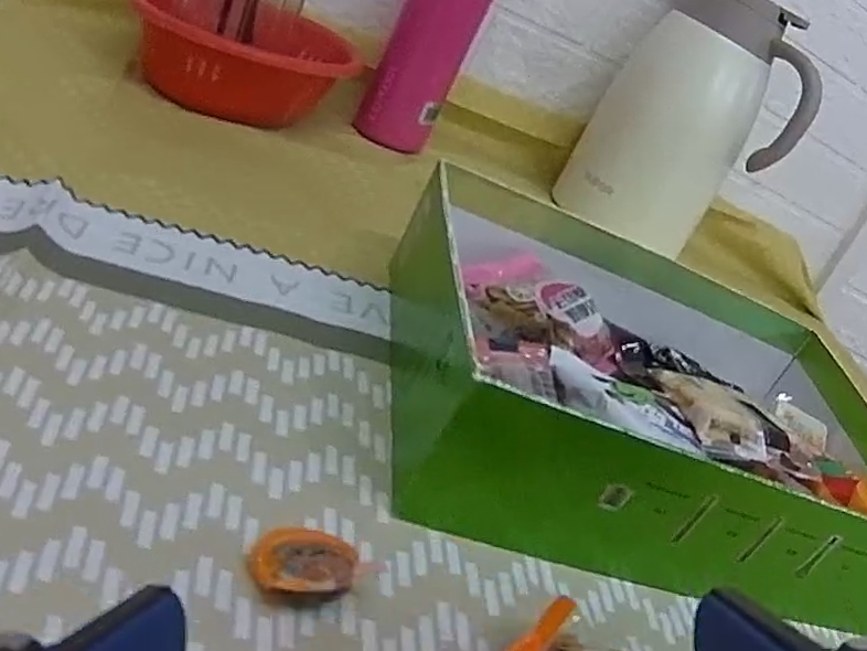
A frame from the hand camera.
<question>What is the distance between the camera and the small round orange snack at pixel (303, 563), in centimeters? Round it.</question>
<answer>It's 25 centimeters away.</answer>
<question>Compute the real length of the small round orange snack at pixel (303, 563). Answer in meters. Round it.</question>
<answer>Probably 0.04 meters.</answer>
